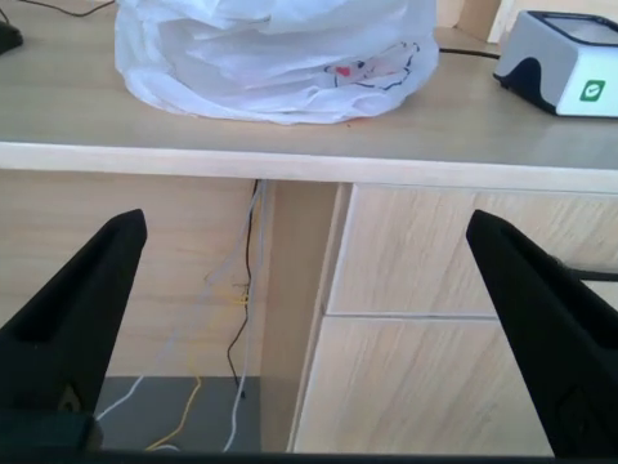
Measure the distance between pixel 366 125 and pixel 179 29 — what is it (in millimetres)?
150

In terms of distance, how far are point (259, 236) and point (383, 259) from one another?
431 millimetres

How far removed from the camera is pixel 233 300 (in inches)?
34.20

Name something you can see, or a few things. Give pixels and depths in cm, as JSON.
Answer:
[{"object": "shopping bag", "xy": [268, 65], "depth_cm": 26.6}]

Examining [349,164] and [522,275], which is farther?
[349,164]

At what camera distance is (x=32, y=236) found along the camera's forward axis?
2.411 feet

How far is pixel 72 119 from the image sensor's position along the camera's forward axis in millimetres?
256

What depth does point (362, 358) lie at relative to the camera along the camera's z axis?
448 millimetres

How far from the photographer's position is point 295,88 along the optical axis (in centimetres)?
24.6

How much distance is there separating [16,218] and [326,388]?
2.045 ft

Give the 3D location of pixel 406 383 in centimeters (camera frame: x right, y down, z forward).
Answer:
(10.8, 17.1, 47.8)

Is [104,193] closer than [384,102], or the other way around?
[384,102]

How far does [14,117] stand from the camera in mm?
249

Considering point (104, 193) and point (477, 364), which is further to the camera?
point (104, 193)

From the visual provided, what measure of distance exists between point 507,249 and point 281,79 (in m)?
0.184

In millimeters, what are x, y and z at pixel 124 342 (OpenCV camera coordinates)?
(-431, 256, 936)

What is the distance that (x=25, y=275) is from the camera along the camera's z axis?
79.3 centimetres

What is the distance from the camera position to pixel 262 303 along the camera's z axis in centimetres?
85.6
